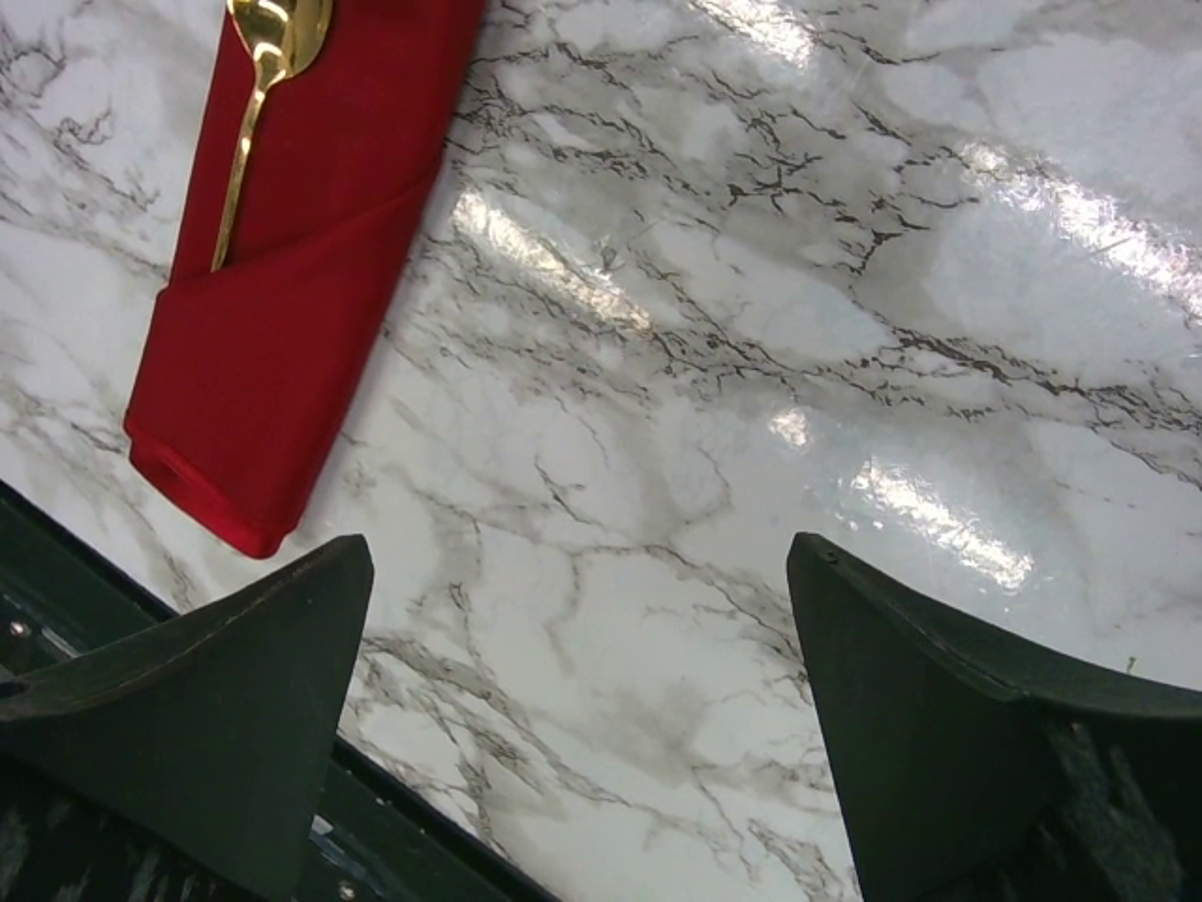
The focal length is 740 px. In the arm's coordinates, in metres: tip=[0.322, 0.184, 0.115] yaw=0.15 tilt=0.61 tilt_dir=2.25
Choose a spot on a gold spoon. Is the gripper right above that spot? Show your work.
Gold spoon: pixel (282, 32)
Spot straight below the gripper: (691, 414)
Error right in the picture ≈ -0.120 m
Error up in the picture ≈ 0.114 m
Picture right, in the arm's axes = (cos(yaw), sin(yaw)) = (cos(0.15), sin(0.15)) = (0.989, 0.149)
Picture up, in the arm's axes = (-sin(yaw), cos(yaw)) = (-0.149, 0.989)
Move = error right × picture right + error up × picture up = -0.120 × (0.989, 0.149) + 0.114 × (-0.149, 0.989) = (-0.136, 0.095) m
Target = tip + move = (0.322, 0.184) + (-0.136, 0.095) = (0.186, 0.279) m
Distance to move = √((-0.136)² + 0.095²) = 0.166 m
Lined up (within 0.02 m)? 0.166 ≥ 0.02, so no
